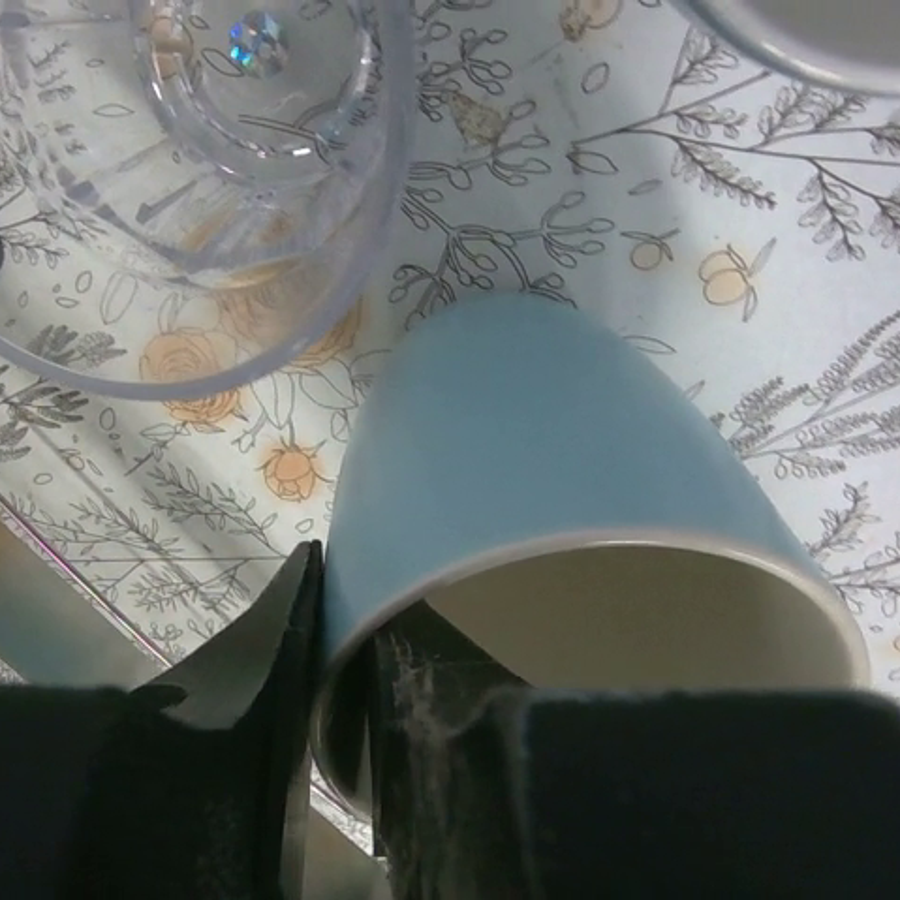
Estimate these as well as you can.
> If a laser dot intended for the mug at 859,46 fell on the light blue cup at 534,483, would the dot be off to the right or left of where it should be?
Left
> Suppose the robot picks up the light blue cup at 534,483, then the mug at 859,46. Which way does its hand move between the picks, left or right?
Right
